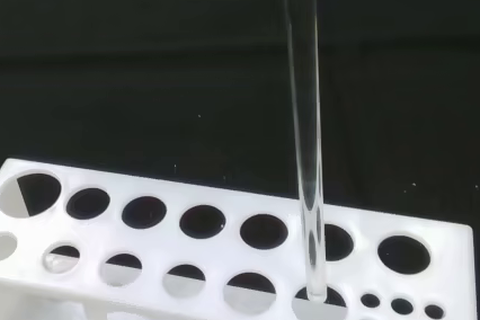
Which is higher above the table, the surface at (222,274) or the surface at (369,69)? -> It's the surface at (222,274).
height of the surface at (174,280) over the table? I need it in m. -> Its height is 0.079 metres.
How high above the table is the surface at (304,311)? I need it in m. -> It's 0.090 metres up.
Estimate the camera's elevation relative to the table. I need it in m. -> It's 0.343 metres up.
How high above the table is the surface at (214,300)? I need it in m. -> Its height is 0.091 metres.
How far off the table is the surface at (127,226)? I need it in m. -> Its height is 0.091 metres.
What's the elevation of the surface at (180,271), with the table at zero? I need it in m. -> Its height is 0.077 metres.
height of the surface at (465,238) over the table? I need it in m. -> It's 0.092 metres up.
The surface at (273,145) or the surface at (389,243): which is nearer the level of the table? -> It's the surface at (273,145).
